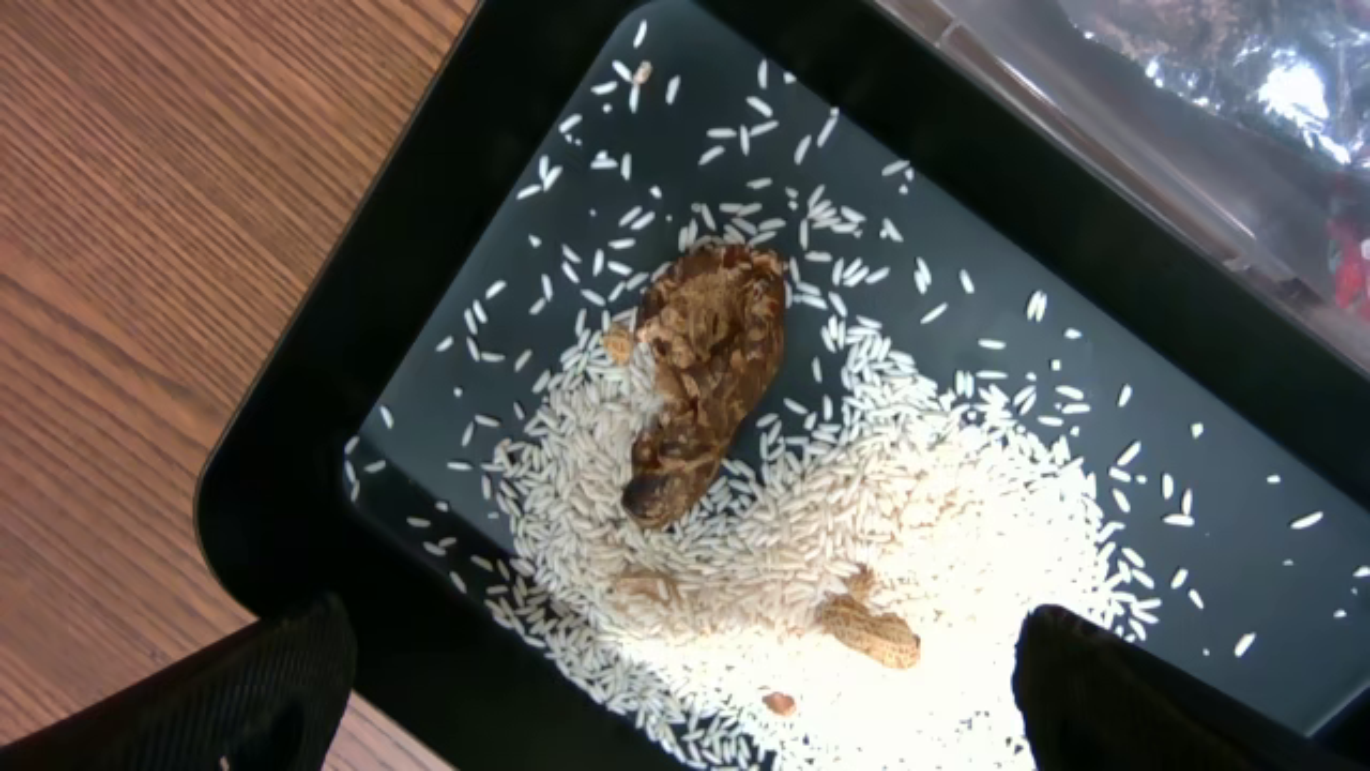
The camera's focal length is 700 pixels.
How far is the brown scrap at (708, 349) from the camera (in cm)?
15.7
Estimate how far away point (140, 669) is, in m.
0.221
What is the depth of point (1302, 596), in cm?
16.8
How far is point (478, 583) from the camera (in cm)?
19.8
